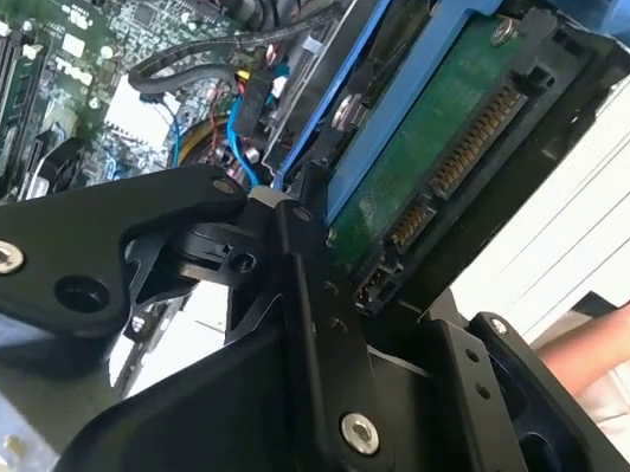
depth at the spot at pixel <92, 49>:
33cm.
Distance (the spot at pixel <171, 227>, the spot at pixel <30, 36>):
32cm.
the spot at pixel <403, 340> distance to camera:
11cm.
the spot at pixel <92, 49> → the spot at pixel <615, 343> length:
68cm.
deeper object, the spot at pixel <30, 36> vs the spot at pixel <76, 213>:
The spot at pixel <30, 36>.
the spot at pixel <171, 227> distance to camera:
9cm.
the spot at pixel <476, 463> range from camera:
7cm.
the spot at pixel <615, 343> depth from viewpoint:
61cm.
